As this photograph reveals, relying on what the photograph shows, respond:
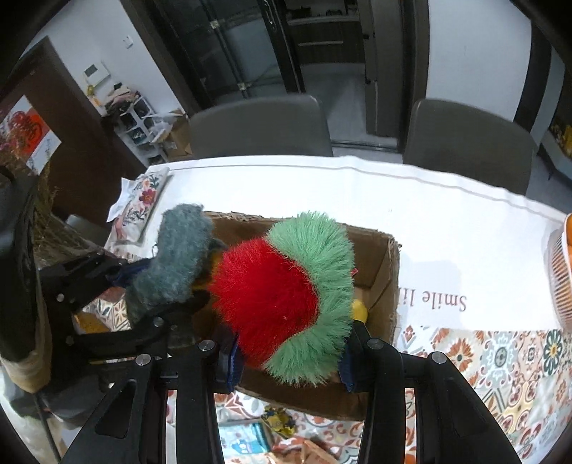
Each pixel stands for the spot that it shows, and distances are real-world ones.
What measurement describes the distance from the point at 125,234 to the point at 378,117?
156.2 cm

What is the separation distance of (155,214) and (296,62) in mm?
1146

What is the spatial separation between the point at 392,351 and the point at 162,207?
561mm

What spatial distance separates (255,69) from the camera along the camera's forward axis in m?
1.02

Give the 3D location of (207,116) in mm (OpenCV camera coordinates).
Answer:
(-201, -319, 447)

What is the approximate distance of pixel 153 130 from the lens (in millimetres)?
1250

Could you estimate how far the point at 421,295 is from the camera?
0.876 feet

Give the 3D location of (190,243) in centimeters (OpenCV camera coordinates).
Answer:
(-5.1, -0.1, 10.6)

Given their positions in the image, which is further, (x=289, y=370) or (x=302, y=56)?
(x=302, y=56)

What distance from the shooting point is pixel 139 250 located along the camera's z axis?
1.439 feet

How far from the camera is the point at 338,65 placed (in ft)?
7.13

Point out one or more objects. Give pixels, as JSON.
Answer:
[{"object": "box", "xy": [384, 282]}]

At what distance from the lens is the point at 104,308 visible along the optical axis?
1.298ft

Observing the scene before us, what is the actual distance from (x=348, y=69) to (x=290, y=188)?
111.52 inches

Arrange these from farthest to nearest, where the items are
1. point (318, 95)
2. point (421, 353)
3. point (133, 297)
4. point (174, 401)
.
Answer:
point (318, 95) → point (174, 401) → point (421, 353) → point (133, 297)

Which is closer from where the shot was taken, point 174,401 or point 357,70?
point 174,401

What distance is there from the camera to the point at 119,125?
1.15 meters

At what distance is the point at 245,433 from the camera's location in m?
0.21
